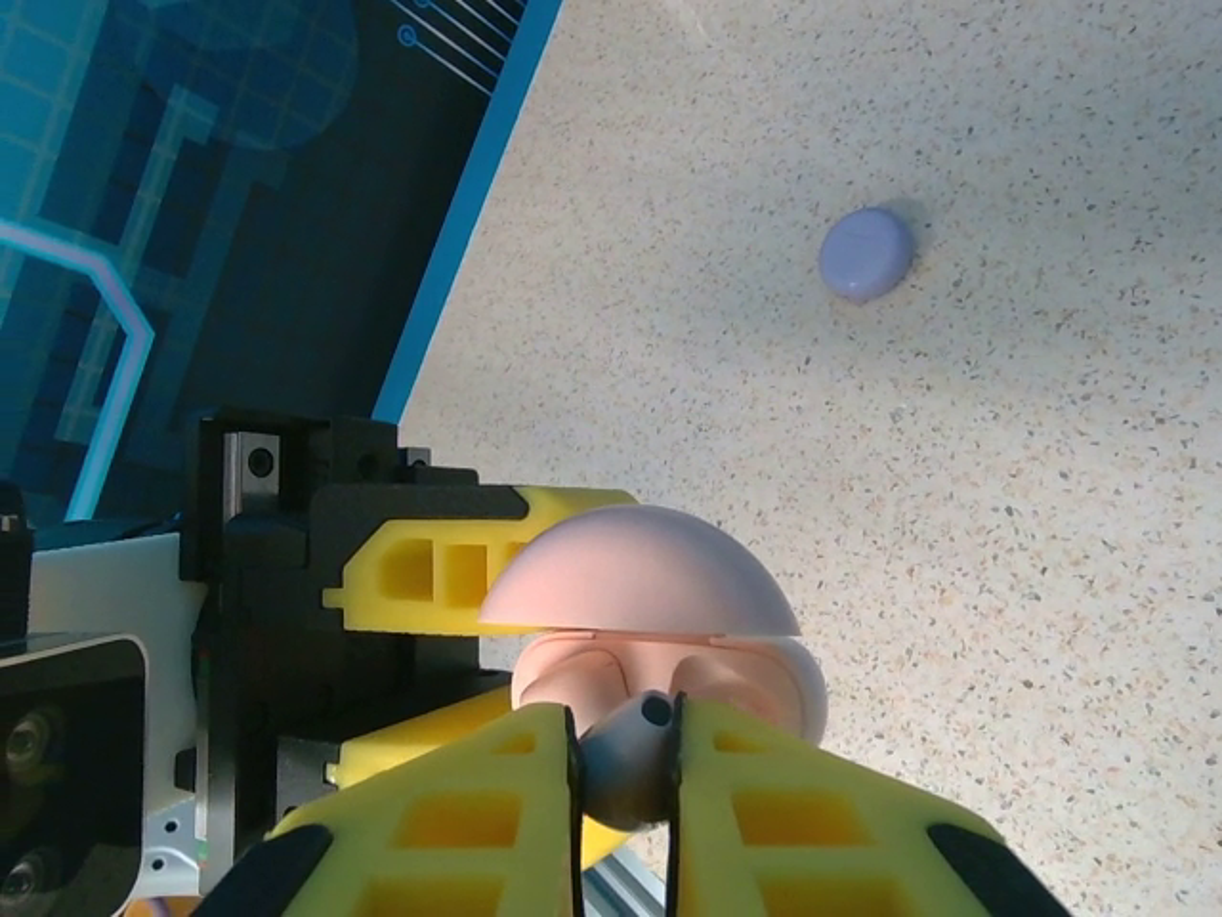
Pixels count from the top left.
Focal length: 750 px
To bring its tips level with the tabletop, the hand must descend 0.285 m.
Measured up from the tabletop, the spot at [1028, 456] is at 0.000 m.
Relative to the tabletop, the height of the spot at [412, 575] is 0.277 m.
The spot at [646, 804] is 0.293 m above the tabletop.
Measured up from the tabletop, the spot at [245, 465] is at 0.296 m.
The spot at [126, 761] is 0.308 m above the tabletop.
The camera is 0.359 m above the tabletop.
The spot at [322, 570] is 0.287 m above the tabletop.
